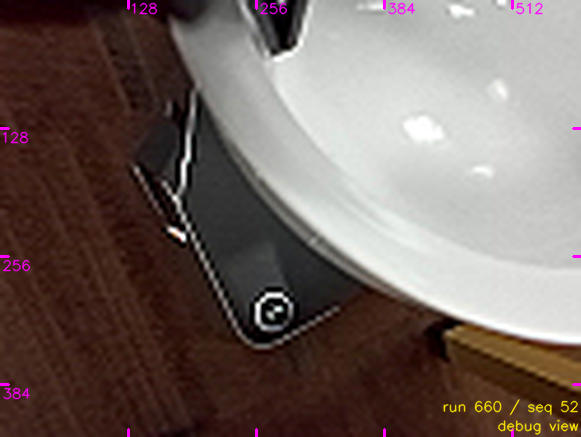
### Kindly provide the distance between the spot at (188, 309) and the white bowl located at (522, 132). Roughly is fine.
about 74 centimeters

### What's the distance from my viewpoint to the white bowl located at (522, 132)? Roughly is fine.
about 17 centimeters

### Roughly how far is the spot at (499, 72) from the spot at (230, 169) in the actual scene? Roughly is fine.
about 40 centimeters

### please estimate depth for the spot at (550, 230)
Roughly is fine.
about 17 centimeters

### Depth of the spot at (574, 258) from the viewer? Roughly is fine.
about 16 centimeters

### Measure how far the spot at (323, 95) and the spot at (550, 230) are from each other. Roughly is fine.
about 11 centimeters

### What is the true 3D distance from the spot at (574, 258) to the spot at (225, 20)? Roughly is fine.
about 15 centimeters

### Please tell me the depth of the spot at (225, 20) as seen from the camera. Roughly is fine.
about 13 centimeters

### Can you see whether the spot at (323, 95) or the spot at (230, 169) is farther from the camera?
the spot at (230, 169)

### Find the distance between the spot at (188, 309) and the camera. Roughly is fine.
about 81 centimeters

